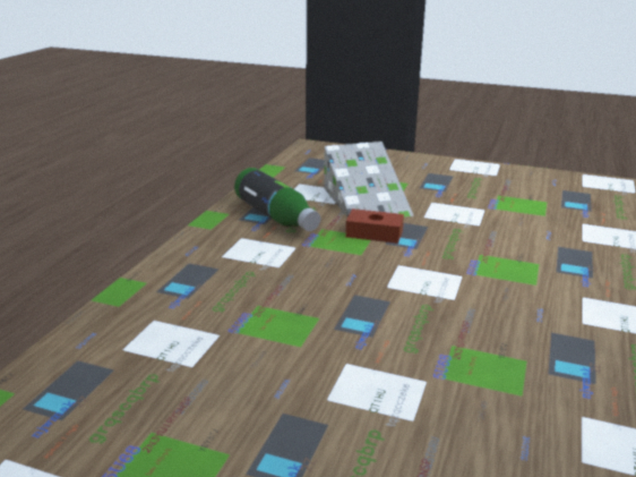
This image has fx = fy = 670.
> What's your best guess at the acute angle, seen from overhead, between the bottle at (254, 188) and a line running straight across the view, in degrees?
54
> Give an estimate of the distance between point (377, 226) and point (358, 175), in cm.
16
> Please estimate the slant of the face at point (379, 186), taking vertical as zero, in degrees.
63
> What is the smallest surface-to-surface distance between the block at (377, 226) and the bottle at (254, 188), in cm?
4
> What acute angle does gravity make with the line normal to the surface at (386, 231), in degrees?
89
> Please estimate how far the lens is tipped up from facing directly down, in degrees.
64
